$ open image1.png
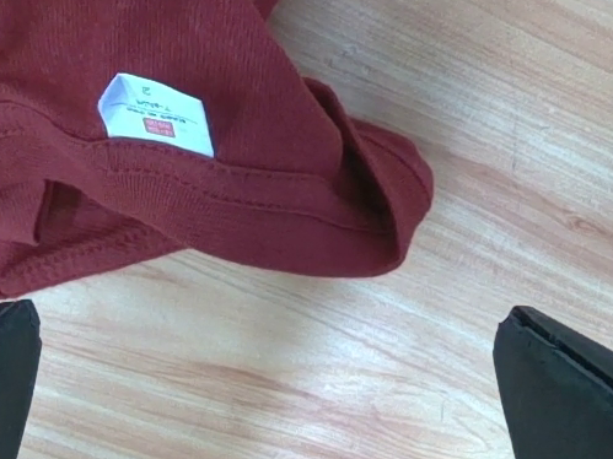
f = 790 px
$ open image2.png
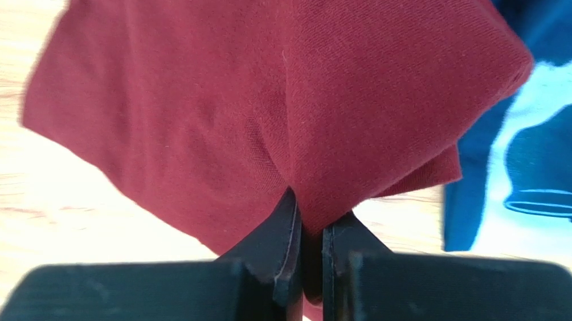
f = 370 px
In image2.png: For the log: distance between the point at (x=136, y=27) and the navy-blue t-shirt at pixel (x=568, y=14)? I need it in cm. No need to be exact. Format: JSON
{"result_cm": 22}
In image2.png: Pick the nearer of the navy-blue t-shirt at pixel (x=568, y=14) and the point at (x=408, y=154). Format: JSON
{"result": "point at (x=408, y=154)"}
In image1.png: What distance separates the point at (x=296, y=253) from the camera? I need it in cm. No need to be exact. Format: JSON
{"result_cm": 22}
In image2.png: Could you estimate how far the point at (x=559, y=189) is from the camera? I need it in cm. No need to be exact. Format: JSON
{"result_cm": 20}
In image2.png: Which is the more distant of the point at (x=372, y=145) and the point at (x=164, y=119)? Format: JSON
{"result": "point at (x=164, y=119)"}
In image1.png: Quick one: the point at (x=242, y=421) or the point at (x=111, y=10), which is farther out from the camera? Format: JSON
{"result": "point at (x=242, y=421)"}
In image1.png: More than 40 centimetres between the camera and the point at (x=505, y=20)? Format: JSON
{"result": false}
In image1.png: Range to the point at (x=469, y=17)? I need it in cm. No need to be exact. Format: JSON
{"result_cm": 24}
